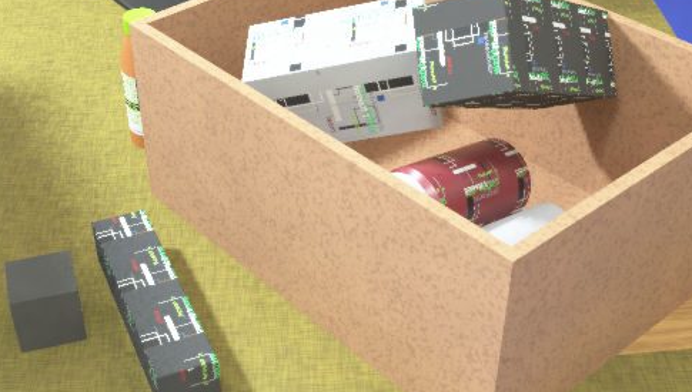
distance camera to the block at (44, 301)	76.0 centimetres.
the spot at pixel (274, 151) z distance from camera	75.4 centimetres.
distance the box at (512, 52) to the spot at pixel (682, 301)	27.0 centimetres.
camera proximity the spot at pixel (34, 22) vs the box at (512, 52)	The box at (512, 52).
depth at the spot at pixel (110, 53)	115.5 centimetres.
